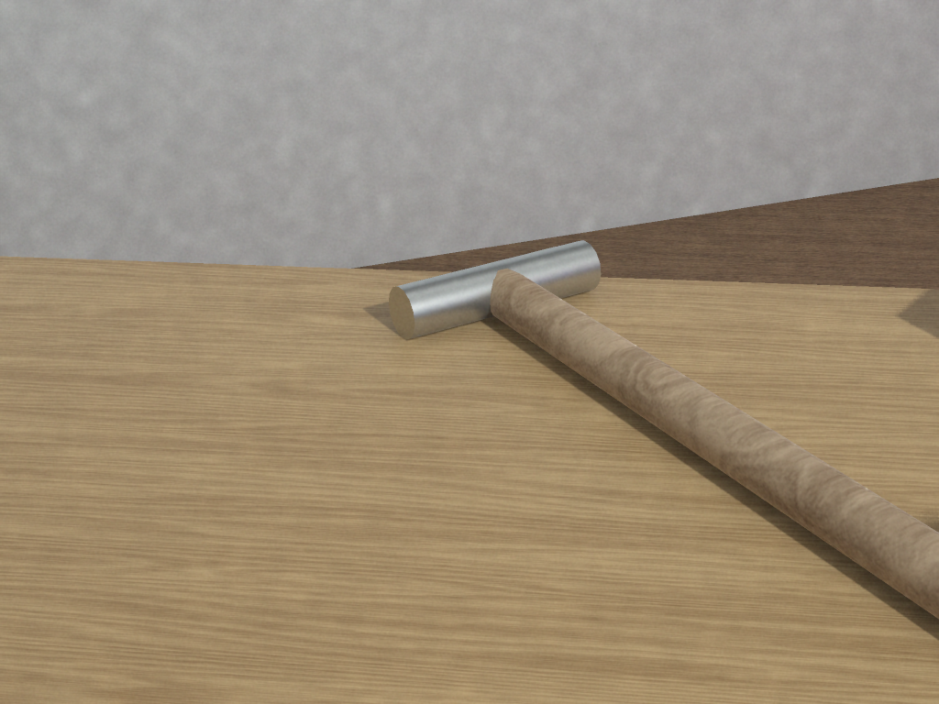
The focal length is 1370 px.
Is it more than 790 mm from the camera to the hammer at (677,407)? No
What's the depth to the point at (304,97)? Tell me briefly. Looks like 2821 mm.
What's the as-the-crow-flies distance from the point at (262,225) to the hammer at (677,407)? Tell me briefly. Roughly 2416 mm.
